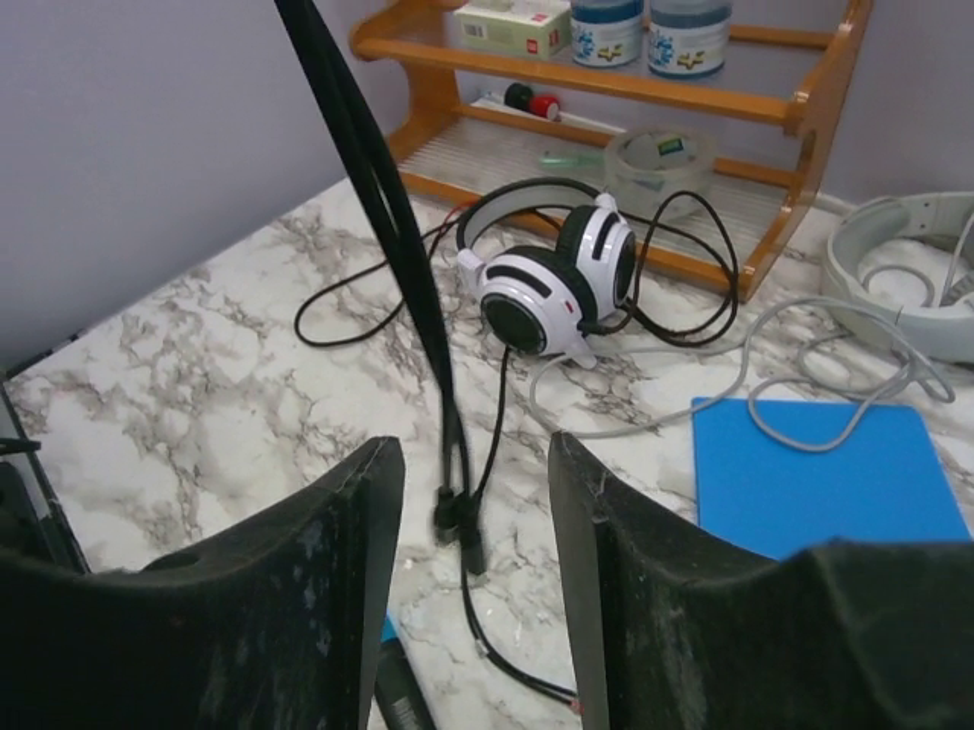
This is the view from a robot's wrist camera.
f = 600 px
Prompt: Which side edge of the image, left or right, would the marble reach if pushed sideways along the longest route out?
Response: right

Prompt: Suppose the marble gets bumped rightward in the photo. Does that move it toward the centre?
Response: yes

